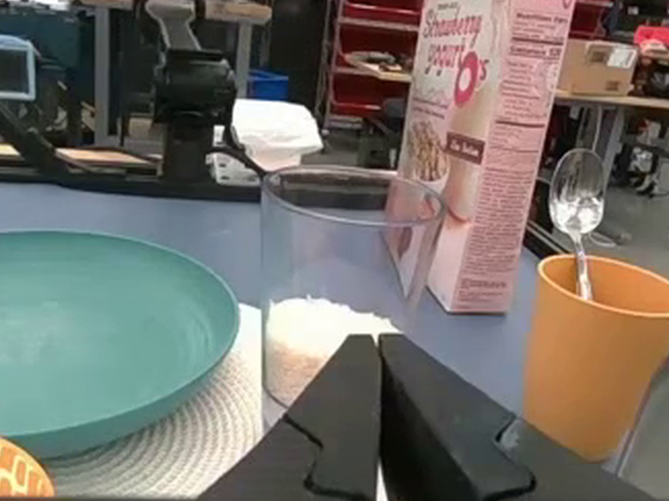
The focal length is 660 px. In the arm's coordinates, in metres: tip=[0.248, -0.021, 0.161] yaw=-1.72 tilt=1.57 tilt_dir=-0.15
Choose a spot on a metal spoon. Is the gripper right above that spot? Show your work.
Metal spoon: at (575, 198)
Going straight down, the gripper lands: below the image
Error right in the image ≈ 0.152 m
Error up in the image ≈ 0.273 m
Image right, in the arm's axes = (cos(yaw), sin(yaw)) = (cos(-1.72), sin(-1.72)) = (-0.149, -0.989)
Image up, in the arm's axes = (-sin(yaw), cos(yaw)) = (0.989, -0.149)
Move = error right · image right + error up · image up = 0.152 · (-0.149, -0.989) + 0.273 · (0.989, -0.149) = (0.247, -0.191) m
Goal = tip + move = (0.248, -0.021) + (0.247, -0.191) = (0.495, -0.212) m
Distance to move = √(0.247² + (-0.191)²) = 0.312 m
Lined up (within 0.02 m)? 0.312 ≥ 0.02, so no
